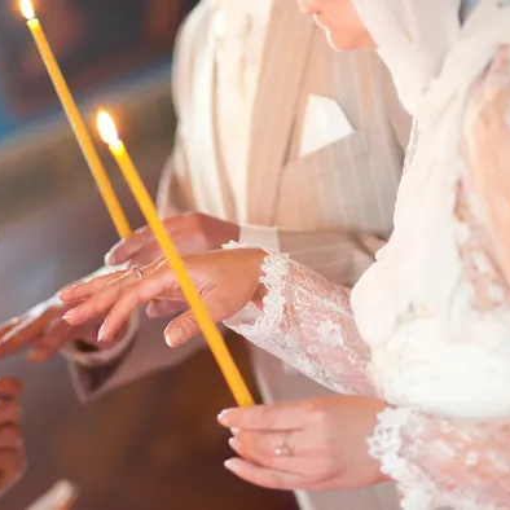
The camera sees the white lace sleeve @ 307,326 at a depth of 103.5 centimeters.
